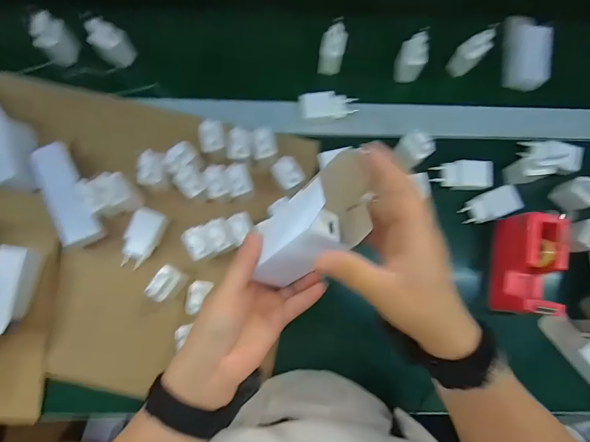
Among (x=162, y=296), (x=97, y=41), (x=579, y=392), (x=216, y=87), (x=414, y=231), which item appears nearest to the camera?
(x=414, y=231)

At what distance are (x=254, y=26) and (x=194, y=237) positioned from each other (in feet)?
1.883

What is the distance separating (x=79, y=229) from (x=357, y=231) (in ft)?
1.223

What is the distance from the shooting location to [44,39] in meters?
0.498

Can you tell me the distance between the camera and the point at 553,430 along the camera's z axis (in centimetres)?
24.2

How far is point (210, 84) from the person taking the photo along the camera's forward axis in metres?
0.760

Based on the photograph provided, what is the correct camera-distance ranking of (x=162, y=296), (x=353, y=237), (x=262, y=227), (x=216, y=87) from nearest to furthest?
(x=353, y=237), (x=262, y=227), (x=162, y=296), (x=216, y=87)

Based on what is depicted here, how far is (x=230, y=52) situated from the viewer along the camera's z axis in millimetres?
764

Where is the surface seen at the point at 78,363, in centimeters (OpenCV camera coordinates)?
(-29.3, 19.4, 44.7)

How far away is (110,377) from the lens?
0.451 meters

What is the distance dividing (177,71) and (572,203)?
28.88 inches

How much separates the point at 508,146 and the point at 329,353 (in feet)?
1.375

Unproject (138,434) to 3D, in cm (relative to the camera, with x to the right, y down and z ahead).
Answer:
(-12.2, 16.8, 25.5)

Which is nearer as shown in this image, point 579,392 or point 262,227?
point 262,227

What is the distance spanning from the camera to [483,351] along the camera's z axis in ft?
0.724

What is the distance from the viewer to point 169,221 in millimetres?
469

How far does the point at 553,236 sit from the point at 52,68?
2.430 feet

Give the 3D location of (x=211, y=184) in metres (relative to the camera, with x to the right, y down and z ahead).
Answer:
(-0.108, -0.046, 0.441)

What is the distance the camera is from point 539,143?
20.03 inches

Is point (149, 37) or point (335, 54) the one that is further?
point (149, 37)

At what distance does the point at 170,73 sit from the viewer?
2.297ft

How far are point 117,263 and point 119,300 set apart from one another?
2.02 inches

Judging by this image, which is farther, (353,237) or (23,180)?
(23,180)
